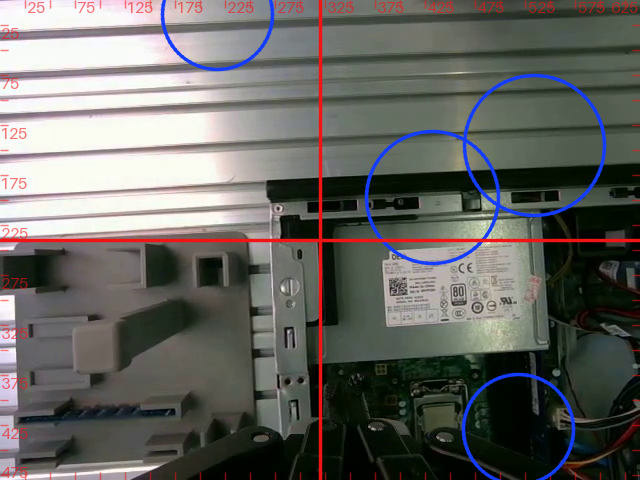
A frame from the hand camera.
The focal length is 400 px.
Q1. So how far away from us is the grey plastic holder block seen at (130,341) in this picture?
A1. Roughly 25.0 cm

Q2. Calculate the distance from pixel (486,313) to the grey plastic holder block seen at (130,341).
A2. Roughly 21.7 cm

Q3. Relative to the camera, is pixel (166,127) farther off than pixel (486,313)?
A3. Yes

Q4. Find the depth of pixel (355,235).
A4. Roughly 22.3 cm

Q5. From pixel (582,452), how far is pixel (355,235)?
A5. Roughly 29.2 cm

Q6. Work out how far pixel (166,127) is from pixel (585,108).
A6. Roughly 41.5 cm

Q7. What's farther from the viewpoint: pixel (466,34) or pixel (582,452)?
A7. Pixel (466,34)

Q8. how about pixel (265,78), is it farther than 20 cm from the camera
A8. Yes

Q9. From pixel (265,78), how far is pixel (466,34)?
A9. Roughly 20.5 cm

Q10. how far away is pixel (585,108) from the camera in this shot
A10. Roughly 39.1 cm

